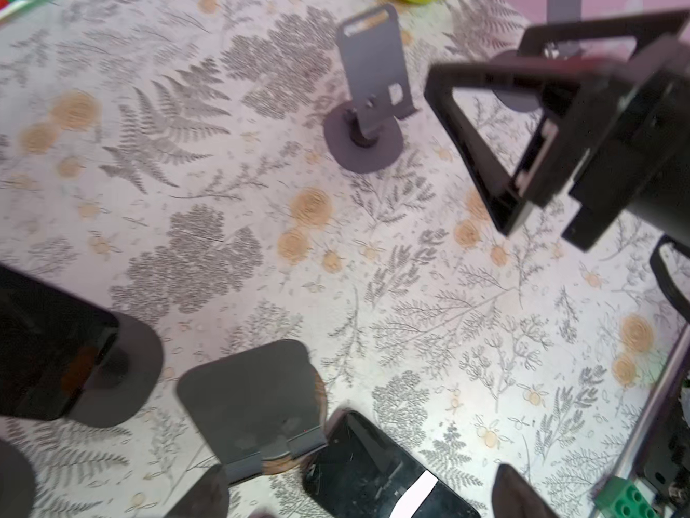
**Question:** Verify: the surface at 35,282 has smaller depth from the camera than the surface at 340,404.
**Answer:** yep

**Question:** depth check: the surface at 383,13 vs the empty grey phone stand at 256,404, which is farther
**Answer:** surface at 383,13

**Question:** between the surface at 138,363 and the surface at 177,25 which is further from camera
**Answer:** surface at 177,25

